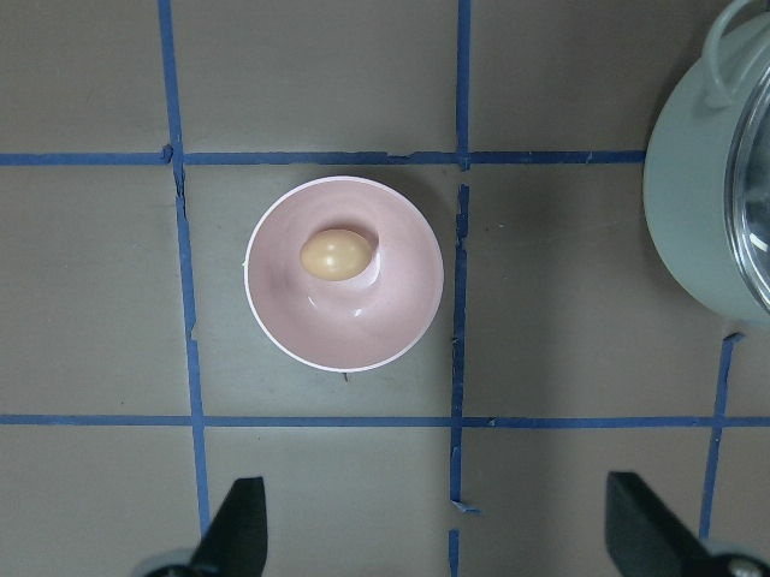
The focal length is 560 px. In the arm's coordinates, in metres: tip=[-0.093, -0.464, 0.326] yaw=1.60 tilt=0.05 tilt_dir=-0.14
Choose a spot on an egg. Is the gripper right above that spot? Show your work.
Egg: pixel (335, 255)
Where the gripper would land: (409, 300)
Error right in the picture ≈ -0.059 m
Error up in the picture ≈ 0.039 m
Picture right, in the arm's axes = (cos(yaw), sin(yaw)) = (cos(1.60), sin(1.60)) = (-0.029, 1.000)
Picture up, in the arm's axes = (-sin(yaw), cos(yaw)) = (-1.000, -0.029)
Move = error right · picture right + error up · picture up = -0.059 · (-0.029, 1.000) + 0.039 · (-1.000, -0.029) = (-0.037, -0.060) m
Target = tip + move = (-0.093, -0.464) + (-0.037, -0.060) = (-0.130, -0.524) m
Length of the move = √((-0.037)² + (-0.060)²) = 0.070 m
Lined up (within 0.02 m)? 0.070 ≥ 0.02, so no
